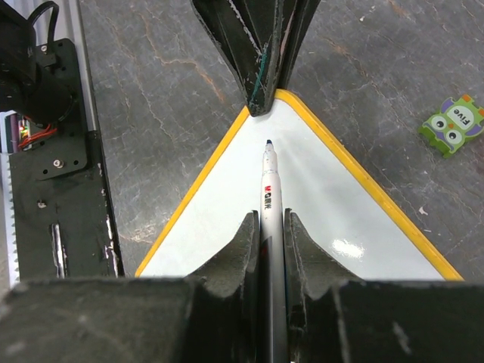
How wide does the hand have to open to take the green owl brick at [454, 125] in inches? Just the number. Answer: 1.8
Depth-wise, which is further back, the green owl brick at [454, 125] or the white marker at [270, 193]? Answer: green owl brick
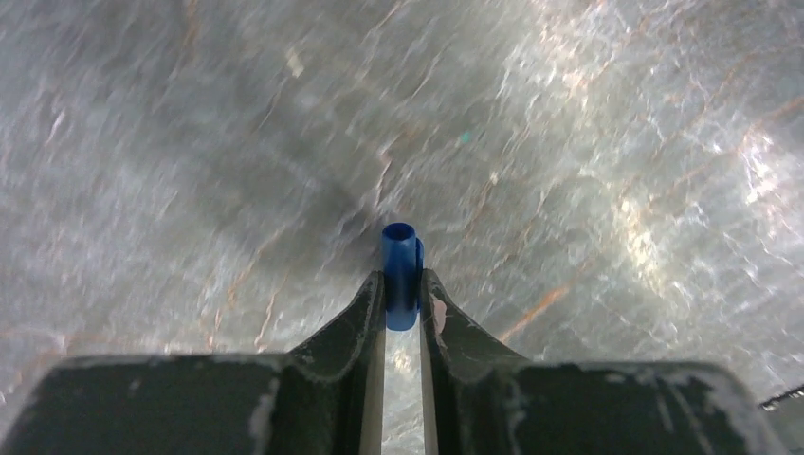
How wide does the hand have to open to take the small blue cap at [402, 248] in inches? Just the number. Answer: 0.5
